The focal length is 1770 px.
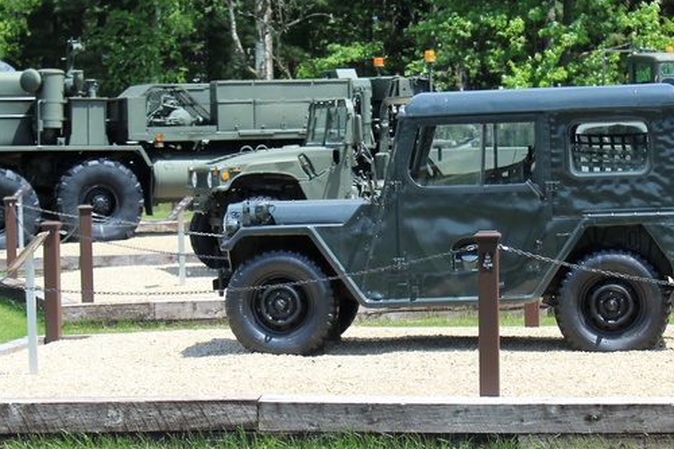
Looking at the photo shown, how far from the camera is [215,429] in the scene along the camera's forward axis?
9613 millimetres

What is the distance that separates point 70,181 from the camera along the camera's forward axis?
25514 millimetres

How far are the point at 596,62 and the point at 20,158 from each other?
49.1 feet

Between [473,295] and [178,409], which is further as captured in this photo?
[473,295]

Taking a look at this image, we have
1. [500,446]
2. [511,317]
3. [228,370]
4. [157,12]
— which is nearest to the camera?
[500,446]

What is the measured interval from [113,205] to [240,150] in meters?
2.14

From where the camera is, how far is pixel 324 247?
12430 mm

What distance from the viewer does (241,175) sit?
62.5 feet

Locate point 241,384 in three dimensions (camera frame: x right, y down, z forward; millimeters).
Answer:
(-574, 968, 10626)

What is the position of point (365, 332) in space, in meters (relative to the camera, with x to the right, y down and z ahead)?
(0.23, 0.85, 13.88)

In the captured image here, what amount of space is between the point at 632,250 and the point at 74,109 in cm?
1518

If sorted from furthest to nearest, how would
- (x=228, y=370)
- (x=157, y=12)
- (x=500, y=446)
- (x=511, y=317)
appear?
(x=157, y=12) → (x=511, y=317) → (x=228, y=370) → (x=500, y=446)

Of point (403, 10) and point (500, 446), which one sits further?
point (403, 10)

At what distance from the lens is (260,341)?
1241 centimetres

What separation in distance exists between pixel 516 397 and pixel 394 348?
9.65 feet

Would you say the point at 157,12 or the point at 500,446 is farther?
the point at 157,12

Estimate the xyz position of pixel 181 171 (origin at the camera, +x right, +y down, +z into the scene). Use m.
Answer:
(-2.30, -0.77, 26.02)

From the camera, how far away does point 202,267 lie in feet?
67.5

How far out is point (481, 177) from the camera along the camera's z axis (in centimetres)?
1236

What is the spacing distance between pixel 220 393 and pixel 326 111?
1037 centimetres

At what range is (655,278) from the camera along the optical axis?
1202cm

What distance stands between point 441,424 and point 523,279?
299 cm

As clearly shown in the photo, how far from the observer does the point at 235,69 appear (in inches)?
1708
